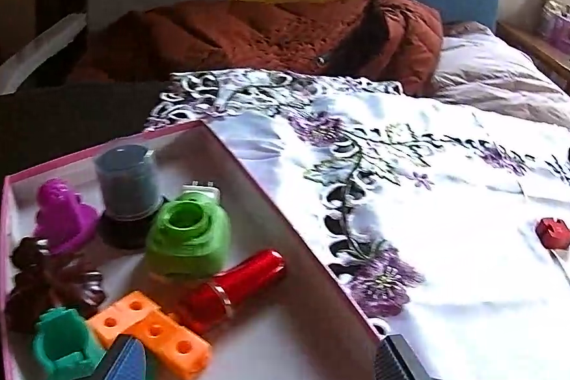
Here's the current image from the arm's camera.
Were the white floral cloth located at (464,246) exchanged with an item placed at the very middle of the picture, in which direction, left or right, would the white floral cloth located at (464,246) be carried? Left
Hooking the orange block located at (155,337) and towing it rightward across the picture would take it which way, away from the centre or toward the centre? Toward the centre
